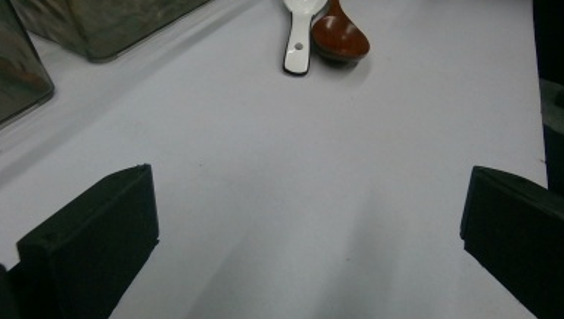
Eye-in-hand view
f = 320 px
(1) What's the depth of pixel x=309, y=113 in this frame?
Solution: ~190 mm
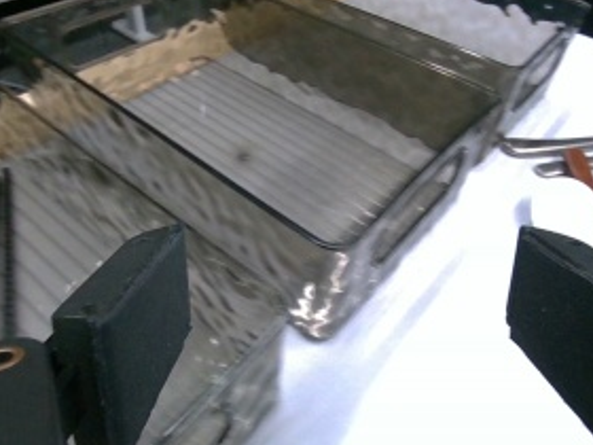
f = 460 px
(2) What's the depth of pixel x=68, y=79 in this frame?
Solution: ~244 mm
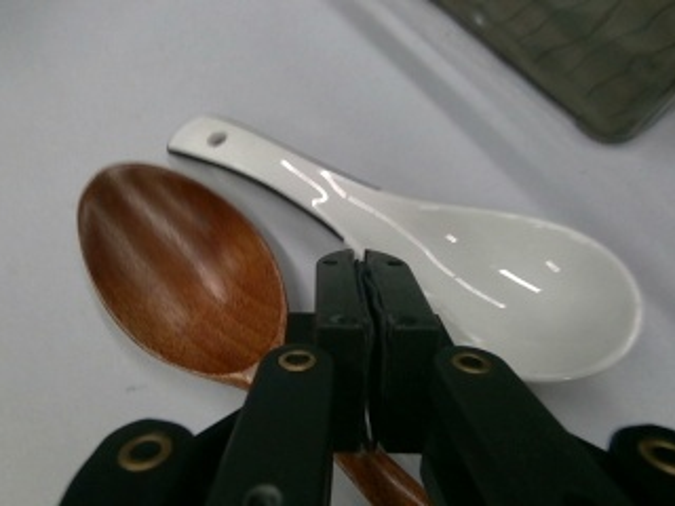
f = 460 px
(3) What's the depth of pixel x=365, y=108 in this frame?
Solution: ~152 mm
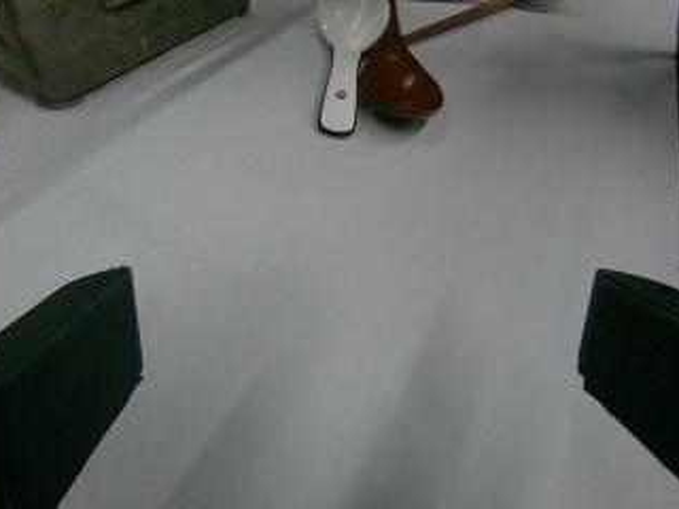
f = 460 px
(4) What's the depth of pixel x=274, y=73 in this frame?
Solution: ~243 mm
